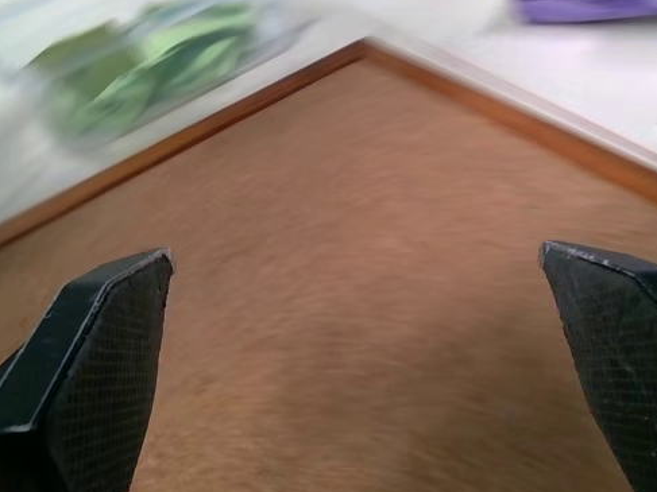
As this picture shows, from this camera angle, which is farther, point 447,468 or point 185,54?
point 185,54

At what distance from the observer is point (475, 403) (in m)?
0.172

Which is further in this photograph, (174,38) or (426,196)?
(174,38)

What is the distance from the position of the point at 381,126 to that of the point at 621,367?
226 millimetres

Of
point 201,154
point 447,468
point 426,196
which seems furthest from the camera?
point 201,154

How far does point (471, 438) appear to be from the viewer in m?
0.165

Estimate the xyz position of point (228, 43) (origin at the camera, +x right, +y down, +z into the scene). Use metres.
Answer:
(-0.074, -0.150, 0.387)

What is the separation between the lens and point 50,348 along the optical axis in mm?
63

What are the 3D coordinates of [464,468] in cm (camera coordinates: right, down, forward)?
(4.0, 6.5, 15.9)

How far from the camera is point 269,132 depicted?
0.305m

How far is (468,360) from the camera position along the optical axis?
0.182 metres

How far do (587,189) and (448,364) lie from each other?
10.4 cm

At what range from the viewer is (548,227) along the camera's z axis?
21.7 cm

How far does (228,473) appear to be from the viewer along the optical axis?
6.77 inches

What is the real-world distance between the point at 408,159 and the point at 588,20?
0.184 metres

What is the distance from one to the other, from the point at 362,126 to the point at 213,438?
181mm

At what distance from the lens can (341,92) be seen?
321mm

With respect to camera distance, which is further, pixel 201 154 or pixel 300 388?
pixel 201 154

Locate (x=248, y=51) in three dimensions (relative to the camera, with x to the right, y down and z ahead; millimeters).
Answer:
(-60, -146, 395)

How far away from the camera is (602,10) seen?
0.321 meters

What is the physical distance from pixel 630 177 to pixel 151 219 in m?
0.223

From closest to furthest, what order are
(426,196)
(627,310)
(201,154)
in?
1. (627,310)
2. (426,196)
3. (201,154)

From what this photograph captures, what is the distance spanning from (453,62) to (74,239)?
0.249m
